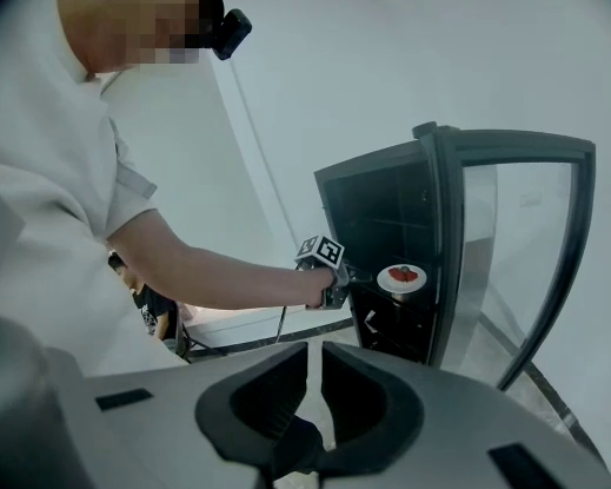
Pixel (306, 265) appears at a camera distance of 38.4 cm.
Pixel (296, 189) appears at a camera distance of 91.0 cm.
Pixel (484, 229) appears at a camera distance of 21.0 cm.
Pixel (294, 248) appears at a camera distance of 102.1 cm.
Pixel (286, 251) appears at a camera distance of 102.7 cm.
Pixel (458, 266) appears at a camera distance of 20.5 cm.
